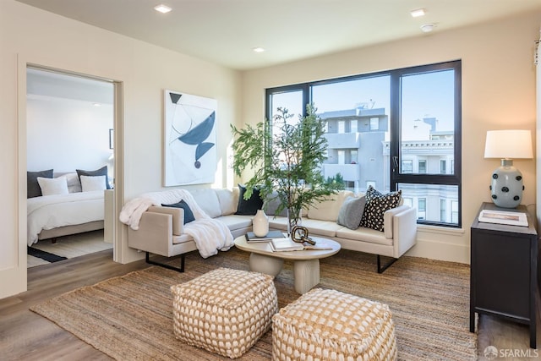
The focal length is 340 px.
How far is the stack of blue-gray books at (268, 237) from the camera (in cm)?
333.8
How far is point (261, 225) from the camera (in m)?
3.328
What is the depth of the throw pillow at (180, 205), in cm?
399.6
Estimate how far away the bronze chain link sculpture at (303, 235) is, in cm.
325.4
